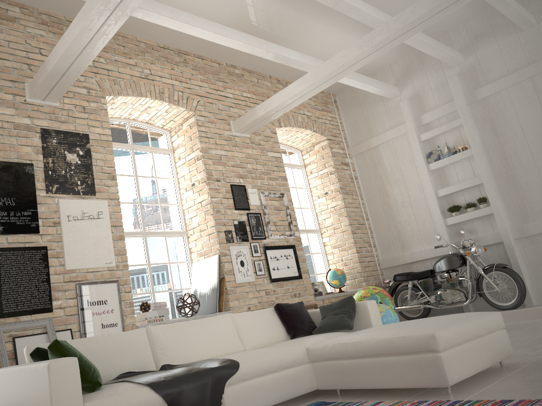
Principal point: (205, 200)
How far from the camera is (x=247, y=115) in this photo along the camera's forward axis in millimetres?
7077

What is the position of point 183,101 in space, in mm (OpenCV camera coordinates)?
(-320, -1444, 6850)

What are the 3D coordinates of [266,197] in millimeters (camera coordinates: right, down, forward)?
(941, -49, 7331)

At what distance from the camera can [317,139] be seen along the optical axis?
9.03 meters

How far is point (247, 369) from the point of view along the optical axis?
11.0ft

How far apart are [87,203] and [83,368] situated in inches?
109

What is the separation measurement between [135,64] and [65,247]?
2840 millimetres

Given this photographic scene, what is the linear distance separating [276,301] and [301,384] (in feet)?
10.3

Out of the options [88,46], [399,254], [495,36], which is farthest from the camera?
[399,254]

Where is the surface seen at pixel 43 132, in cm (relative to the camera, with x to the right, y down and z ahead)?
(-183, -77, 530)

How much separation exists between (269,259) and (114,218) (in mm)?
2536

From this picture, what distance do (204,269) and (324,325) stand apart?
2341 mm

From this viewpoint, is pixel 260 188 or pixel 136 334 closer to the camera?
pixel 136 334

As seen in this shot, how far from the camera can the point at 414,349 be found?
10.3 feet

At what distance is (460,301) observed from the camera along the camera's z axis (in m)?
7.24

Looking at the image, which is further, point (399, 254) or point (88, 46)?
point (399, 254)

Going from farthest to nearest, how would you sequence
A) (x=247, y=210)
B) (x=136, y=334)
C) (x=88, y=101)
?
1. (x=247, y=210)
2. (x=88, y=101)
3. (x=136, y=334)

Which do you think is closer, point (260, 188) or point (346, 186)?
point (260, 188)

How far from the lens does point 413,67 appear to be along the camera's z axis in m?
8.42

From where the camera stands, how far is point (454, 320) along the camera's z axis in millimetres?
3423

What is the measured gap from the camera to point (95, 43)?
4549mm

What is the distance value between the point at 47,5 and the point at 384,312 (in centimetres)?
561

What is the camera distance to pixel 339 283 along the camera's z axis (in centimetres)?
815
